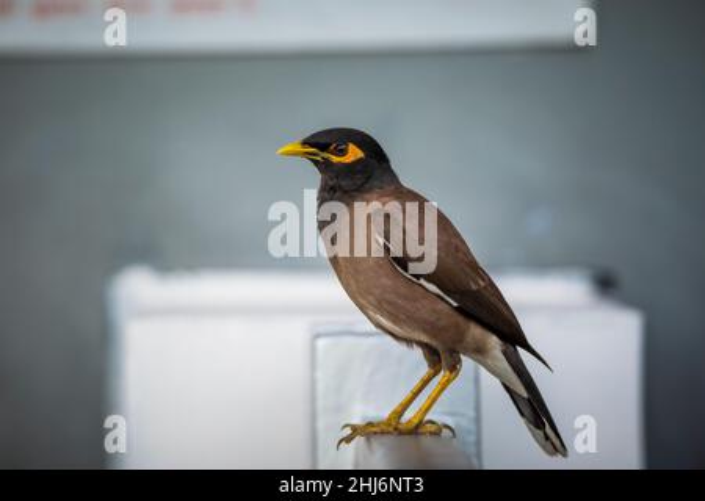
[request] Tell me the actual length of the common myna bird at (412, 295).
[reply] Measured along its longest side, the common myna bird at (412, 295) is about 22 cm.
